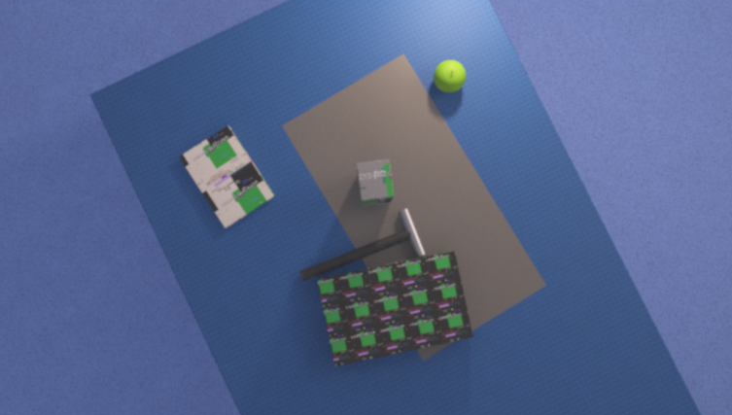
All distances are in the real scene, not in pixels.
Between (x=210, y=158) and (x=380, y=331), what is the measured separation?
0.545 meters

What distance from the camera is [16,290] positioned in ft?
6.696

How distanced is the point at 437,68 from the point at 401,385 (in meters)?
0.717

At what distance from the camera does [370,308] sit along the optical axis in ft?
4.502

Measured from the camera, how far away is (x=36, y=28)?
6.869 ft

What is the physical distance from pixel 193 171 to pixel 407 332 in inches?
23.66

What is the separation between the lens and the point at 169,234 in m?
1.434

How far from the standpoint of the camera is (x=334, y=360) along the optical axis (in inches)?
53.74

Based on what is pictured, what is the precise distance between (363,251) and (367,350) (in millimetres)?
217

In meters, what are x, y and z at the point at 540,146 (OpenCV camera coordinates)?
(0.403, -0.141, 1.451)

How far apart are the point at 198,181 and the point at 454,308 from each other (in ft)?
2.098

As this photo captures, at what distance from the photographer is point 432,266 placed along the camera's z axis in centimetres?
137.9

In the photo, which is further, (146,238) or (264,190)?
(146,238)

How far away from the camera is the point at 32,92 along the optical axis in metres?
2.080

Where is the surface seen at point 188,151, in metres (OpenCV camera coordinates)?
(-0.404, -0.128, 1.431)

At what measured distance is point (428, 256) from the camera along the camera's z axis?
1.422 m

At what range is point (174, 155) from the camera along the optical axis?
1.445 meters

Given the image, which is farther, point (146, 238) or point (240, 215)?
point (146, 238)

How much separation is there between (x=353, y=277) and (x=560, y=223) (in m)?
0.492

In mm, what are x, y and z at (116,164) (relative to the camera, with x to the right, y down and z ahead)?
(-821, -140, 2068)
